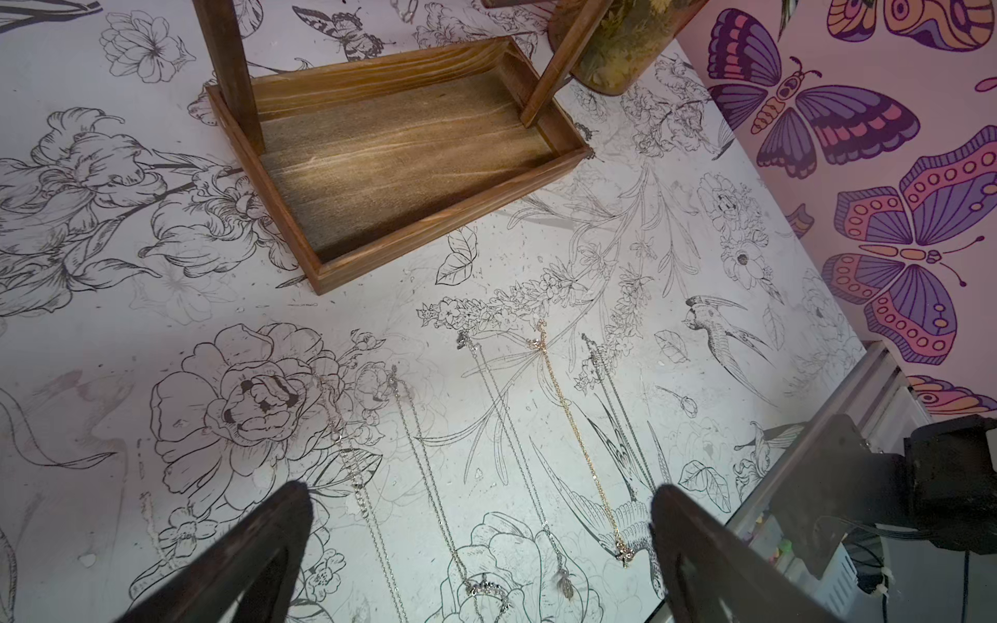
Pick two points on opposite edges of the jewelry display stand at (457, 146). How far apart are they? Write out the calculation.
Actual span ~ 31.8 cm
Edge pixels: (232, 146), (588, 146)
Span in pixels = 588 - 232 = 356 px
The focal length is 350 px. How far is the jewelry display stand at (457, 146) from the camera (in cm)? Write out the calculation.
Depth = focal length * actual span / span in pixels = 350 * 31.8 / 356 = 31.3 cm
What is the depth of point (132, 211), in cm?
23.3
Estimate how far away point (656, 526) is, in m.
0.097
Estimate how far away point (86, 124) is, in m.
0.239
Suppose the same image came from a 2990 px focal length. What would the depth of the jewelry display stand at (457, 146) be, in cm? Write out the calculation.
Depth = focal length * actual span / span in pixels = 2990 * 31.8 / 356 = 267.1 cm
